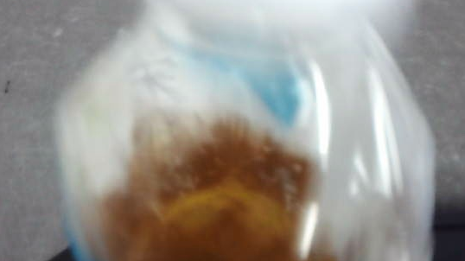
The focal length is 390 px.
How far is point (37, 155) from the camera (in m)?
0.31
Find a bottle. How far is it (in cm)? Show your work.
Location: (246, 148)
Endpoints: (58, 130), (429, 130)
Size in the image = 429 - 58 = 371 px
Real size: about 32.5 cm
Depth = focal length * real size / size in the image = 390 * 32.5 / 371 = 34.2 cm
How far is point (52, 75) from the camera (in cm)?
37.2
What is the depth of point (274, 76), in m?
0.40
